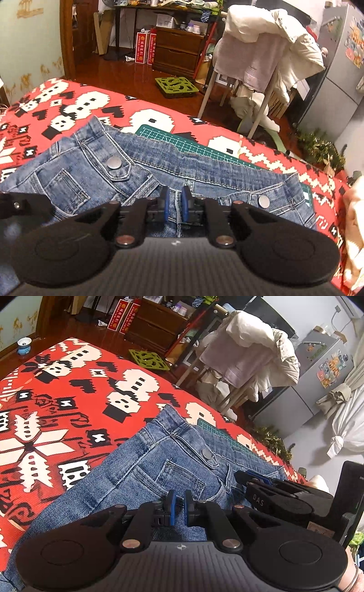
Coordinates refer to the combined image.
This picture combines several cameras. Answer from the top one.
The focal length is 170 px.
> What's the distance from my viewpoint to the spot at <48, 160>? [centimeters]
16.6
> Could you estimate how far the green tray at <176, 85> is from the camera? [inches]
52.5
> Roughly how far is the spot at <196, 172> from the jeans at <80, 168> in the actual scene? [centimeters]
13.5
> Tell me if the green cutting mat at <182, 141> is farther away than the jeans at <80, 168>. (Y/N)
Y
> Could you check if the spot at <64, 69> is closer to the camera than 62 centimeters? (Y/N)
N
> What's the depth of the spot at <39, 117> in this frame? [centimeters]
22.9
